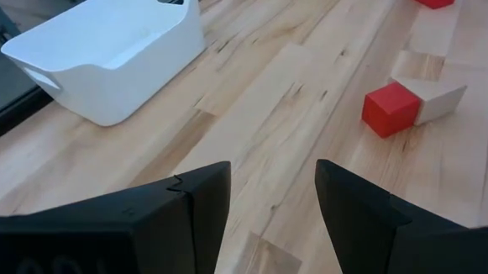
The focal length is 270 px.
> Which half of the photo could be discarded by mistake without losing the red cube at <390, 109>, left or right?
Left.
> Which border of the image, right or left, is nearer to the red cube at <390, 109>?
Right.
